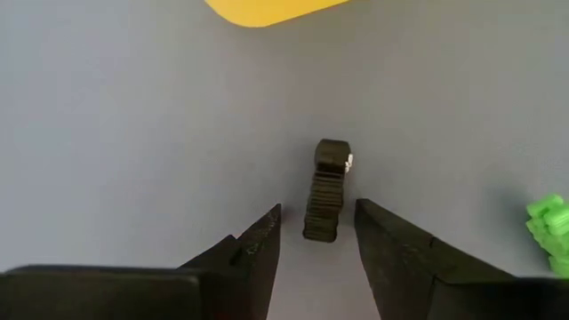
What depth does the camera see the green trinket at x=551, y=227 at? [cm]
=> 9.5 centimetres
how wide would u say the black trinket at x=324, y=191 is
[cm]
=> 1.1 centimetres
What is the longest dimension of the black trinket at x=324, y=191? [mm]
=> 35 millimetres
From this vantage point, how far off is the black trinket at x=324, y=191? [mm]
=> 98 millimetres
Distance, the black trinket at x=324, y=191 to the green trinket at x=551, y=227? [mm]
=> 76 millimetres
